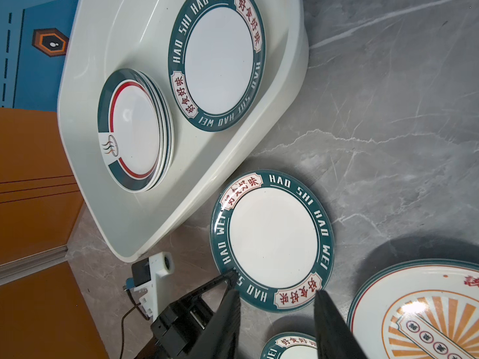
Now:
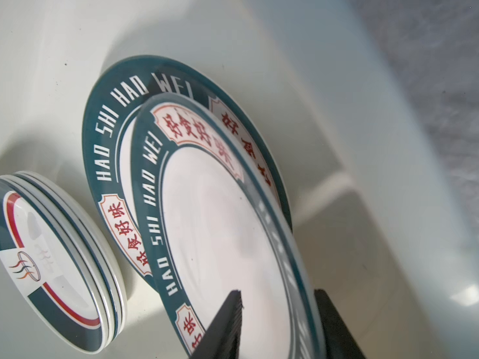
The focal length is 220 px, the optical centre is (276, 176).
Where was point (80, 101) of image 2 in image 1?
[170, 28]
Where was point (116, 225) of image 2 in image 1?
[177, 90]
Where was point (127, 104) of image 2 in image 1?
[196, 12]
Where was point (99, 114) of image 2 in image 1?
[182, 20]
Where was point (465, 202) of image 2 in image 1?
[334, 21]
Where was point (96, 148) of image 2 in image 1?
[176, 42]
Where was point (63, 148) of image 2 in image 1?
[153, 61]
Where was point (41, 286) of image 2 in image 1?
[117, 160]
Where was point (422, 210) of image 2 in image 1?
[319, 31]
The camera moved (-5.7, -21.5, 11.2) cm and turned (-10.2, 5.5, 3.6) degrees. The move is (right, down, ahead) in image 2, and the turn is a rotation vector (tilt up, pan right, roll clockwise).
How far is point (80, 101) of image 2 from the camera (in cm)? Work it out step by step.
Same point in image 1: (170, 28)
Lens distortion: small, but non-square pixels can throw off triangulation
Depth by eye ≈ 18.3 cm
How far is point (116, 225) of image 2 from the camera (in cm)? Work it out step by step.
Same point in image 1: (177, 90)
Lens distortion: small, but non-square pixels can throw off triangulation
Depth by eye ≈ 19.3 cm
